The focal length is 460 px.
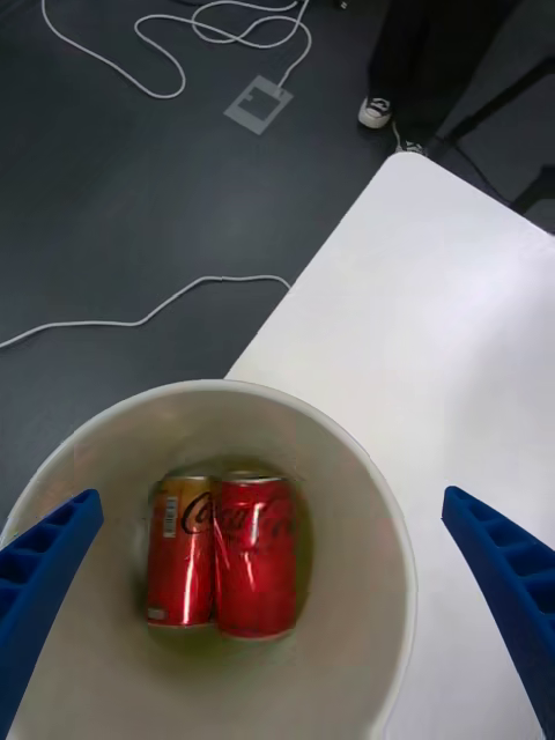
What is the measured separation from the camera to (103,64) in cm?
159.4

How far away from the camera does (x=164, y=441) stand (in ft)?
1.10

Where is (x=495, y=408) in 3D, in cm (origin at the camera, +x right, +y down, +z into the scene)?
(25.8, 4.3, 53.1)

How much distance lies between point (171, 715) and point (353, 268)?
0.47 metres

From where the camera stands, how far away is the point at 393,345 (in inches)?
21.22

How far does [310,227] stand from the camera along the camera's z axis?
58.65 inches

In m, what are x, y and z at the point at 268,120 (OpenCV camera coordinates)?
(-0.025, -0.891, 1.599)

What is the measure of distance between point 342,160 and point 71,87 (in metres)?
0.97

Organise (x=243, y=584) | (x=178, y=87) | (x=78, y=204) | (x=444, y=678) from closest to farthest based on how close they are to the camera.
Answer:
1. (x=243, y=584)
2. (x=444, y=678)
3. (x=78, y=204)
4. (x=178, y=87)

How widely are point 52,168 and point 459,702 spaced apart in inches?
65.20

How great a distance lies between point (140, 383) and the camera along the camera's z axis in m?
1.26

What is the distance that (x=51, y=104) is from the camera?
151.3 cm

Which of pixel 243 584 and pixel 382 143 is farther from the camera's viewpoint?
pixel 382 143

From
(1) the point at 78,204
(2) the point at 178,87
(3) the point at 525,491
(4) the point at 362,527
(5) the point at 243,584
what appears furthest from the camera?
(2) the point at 178,87

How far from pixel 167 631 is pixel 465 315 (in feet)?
1.56

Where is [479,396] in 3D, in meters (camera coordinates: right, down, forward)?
(0.240, 0.028, 0.534)

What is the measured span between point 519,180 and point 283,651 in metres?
1.83

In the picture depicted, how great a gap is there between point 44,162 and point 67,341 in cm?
62.9

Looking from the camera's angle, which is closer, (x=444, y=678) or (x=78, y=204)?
(x=444, y=678)

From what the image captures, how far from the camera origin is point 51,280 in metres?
1.32

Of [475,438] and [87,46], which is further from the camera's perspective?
[87,46]

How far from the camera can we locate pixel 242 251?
4.692ft

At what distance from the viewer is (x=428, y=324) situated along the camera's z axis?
0.55m
